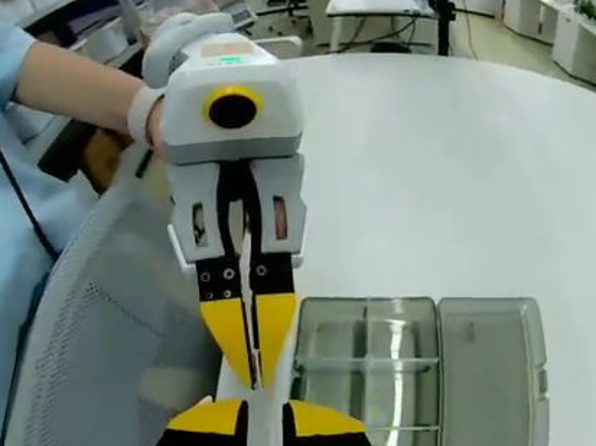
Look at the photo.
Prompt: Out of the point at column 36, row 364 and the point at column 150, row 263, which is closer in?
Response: point at column 36, row 364

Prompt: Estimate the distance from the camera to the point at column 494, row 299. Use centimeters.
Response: 23.1

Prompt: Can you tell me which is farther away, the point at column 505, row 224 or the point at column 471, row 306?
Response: point at column 505, row 224

